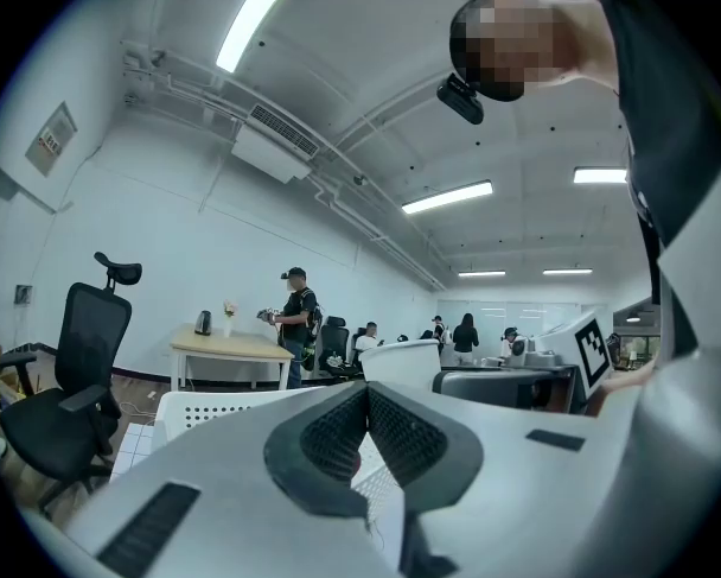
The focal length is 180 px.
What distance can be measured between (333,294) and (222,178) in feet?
7.99

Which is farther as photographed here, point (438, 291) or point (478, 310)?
point (438, 291)

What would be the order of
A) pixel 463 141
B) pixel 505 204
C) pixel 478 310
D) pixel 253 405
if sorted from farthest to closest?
1. pixel 478 310
2. pixel 505 204
3. pixel 463 141
4. pixel 253 405

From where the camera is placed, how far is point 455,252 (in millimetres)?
4817

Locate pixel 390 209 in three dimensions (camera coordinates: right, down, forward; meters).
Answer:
(0.622, -1.659, 3.523)

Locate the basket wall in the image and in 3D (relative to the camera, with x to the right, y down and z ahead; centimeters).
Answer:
(223, 406), at (-24.6, 20.9, 24.1)

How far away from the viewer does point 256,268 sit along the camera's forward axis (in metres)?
2.21

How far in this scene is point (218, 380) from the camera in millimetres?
1846

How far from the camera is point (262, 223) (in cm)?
225.2

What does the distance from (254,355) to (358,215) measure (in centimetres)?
232.9

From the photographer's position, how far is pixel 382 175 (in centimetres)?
279.0

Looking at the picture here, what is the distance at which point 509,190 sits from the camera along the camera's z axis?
2.36 metres

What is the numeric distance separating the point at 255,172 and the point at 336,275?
207.8cm

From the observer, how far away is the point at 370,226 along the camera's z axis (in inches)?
114.43

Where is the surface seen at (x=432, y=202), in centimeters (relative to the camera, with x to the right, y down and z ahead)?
(95.0, -116.1, 215.8)

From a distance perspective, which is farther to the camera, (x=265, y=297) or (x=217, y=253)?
(x=265, y=297)

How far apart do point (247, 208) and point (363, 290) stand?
8.132 feet

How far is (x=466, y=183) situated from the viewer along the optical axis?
2.54 meters
